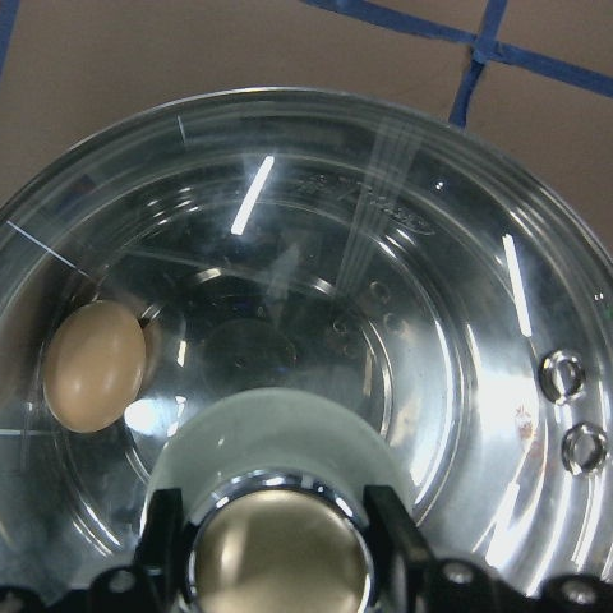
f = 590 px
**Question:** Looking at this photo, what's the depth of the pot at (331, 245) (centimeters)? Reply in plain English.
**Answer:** The camera sees the pot at (331, 245) at a depth of 26.6 cm.

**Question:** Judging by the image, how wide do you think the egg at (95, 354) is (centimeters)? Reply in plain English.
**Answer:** Width-wise, the egg at (95, 354) comes in at 4.3 cm.

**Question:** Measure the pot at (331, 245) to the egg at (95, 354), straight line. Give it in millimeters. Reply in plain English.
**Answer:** The 3D distance between the pot at (331, 245) and the egg at (95, 354) comes to 114 mm.

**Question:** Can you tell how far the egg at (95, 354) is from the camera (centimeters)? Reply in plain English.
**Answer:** Looking through the camera, the egg at (95, 354) is about 24.9 cm away.

